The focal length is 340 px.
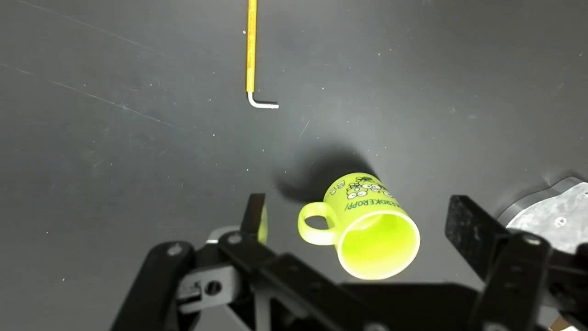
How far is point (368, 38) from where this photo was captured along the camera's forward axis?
356 millimetres

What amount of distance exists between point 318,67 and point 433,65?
129mm

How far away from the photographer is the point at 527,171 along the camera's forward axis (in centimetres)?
44.3

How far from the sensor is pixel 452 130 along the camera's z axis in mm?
408

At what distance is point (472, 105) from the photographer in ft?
1.307

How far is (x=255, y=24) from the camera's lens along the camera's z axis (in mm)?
339

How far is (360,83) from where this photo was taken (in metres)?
0.374

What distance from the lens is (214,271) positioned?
11.1 cm

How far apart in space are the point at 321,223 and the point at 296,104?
0.530ft

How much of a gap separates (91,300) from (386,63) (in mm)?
484

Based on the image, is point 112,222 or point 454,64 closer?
point 454,64

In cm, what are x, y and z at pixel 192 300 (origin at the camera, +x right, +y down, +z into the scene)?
(-3.4, 4.4, 11.1)

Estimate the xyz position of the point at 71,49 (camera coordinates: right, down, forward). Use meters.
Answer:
(-0.221, -0.116, 0.332)

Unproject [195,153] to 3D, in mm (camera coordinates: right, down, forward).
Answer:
(-116, -16, 387)

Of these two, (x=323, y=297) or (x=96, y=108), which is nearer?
(x=323, y=297)

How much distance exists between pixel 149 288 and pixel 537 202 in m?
0.500

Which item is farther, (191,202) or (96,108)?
(191,202)

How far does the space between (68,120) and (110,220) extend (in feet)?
0.416

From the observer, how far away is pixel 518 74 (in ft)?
1.274

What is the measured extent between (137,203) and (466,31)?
423mm

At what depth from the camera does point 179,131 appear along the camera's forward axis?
1.231 ft

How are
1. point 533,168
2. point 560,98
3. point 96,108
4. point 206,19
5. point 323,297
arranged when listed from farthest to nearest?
point 533,168 > point 560,98 > point 96,108 > point 206,19 > point 323,297

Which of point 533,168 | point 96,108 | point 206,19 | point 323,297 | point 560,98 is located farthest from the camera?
point 533,168
